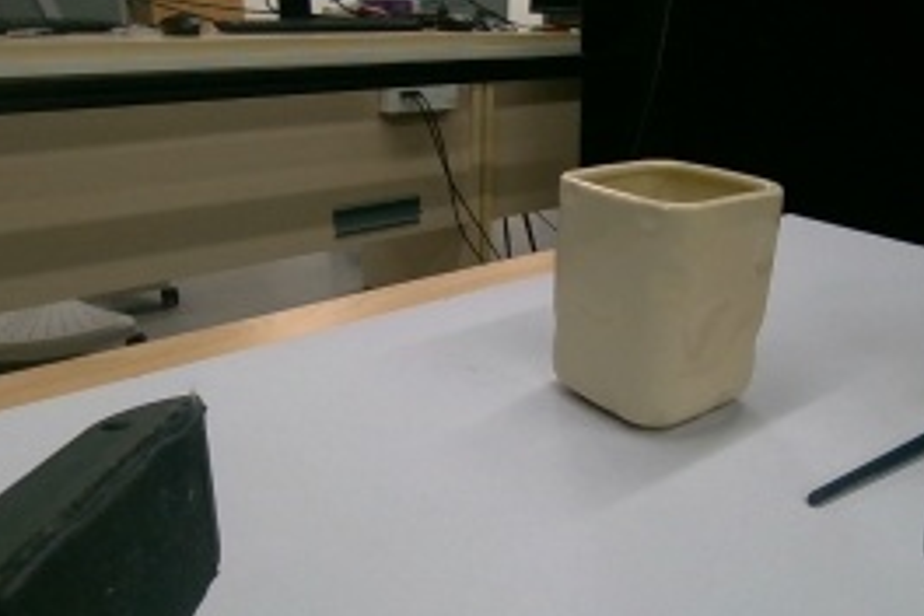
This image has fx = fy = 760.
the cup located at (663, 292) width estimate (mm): 96
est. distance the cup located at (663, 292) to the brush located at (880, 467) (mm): 122
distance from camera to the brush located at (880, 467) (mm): 327
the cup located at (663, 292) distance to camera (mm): 317
